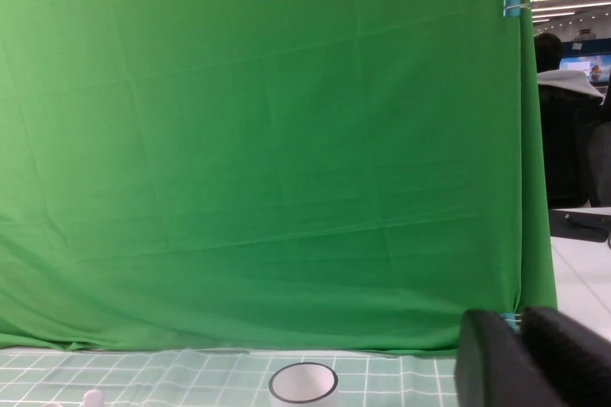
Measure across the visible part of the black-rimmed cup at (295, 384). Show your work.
Actual span ≈ 7.7 cm
Endpoints: (268, 384), (338, 384)
Apparent span = 338 - 268 = 70 px
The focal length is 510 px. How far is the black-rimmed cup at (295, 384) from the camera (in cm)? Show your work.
Depth = focal length * actual span / apparent span = 510 * 7.7 / 70 = 56.1 cm
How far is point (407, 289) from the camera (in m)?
0.737
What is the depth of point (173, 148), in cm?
73.4
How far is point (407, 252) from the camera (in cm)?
72.3
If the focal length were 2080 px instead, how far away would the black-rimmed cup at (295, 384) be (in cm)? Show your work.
Depth = focal length * actual span / apparent span = 2080 * 7.7 / 70 = 228.8 cm
